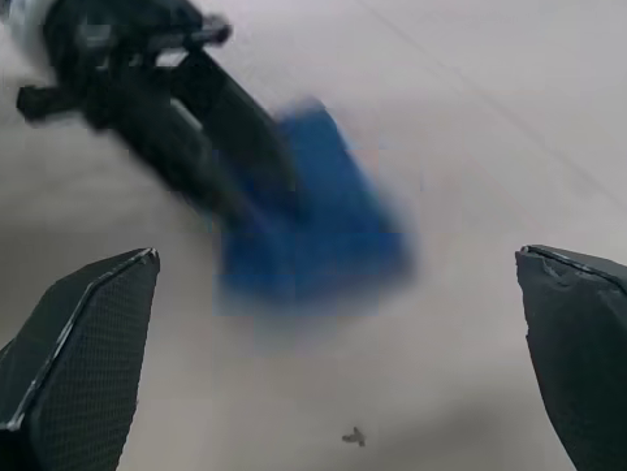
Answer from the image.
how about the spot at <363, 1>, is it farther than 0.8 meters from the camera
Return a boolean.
false

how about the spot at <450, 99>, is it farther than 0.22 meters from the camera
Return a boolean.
true

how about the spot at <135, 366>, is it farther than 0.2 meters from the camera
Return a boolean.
false

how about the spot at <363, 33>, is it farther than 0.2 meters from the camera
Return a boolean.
true

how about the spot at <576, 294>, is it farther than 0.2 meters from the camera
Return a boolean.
false

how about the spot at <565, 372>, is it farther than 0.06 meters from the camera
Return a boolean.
true

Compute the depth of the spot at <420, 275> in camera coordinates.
~0.236 meters

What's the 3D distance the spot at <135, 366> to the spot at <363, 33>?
~0.417 meters

